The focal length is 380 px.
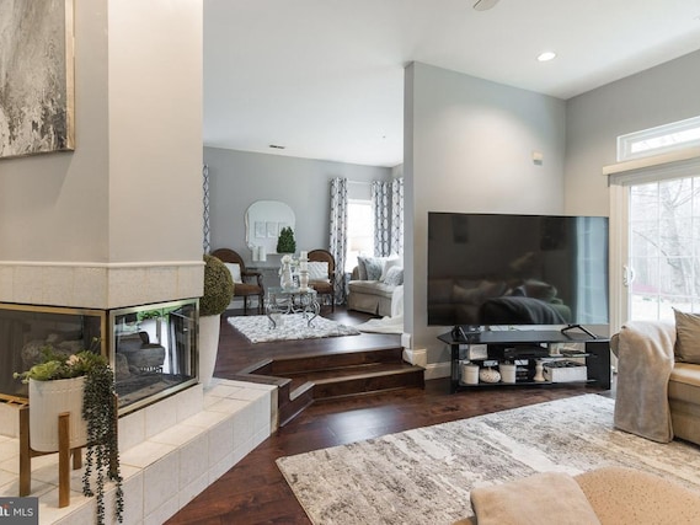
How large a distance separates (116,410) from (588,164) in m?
4.50

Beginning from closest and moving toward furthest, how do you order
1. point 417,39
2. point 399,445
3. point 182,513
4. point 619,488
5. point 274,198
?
point 619,488, point 182,513, point 399,445, point 417,39, point 274,198

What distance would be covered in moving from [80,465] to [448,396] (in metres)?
2.47

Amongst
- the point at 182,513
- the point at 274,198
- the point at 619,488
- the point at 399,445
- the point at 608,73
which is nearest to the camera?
the point at 619,488

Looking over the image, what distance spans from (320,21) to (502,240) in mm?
2270

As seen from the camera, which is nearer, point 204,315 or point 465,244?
point 204,315

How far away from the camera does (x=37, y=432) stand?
53.0 inches

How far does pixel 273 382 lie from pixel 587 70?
153 inches

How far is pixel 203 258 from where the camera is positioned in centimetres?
238

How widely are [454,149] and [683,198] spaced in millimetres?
1988

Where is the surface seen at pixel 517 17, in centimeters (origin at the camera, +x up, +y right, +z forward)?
(175, 120, 275)

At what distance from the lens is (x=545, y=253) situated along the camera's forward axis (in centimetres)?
342

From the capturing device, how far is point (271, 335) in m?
4.07

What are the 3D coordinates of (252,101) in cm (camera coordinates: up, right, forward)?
(182, -110, 433)

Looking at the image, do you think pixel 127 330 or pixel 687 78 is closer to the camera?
pixel 127 330

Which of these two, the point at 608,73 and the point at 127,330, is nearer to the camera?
the point at 127,330

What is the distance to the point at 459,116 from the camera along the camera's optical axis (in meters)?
3.61

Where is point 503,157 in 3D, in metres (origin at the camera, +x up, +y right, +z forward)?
(1.05, 1.54, 3.86)

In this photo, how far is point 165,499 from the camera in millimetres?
1639

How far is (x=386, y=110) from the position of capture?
178 inches

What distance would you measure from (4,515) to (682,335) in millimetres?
3638

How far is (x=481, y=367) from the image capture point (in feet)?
11.0

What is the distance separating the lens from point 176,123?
1.93 m
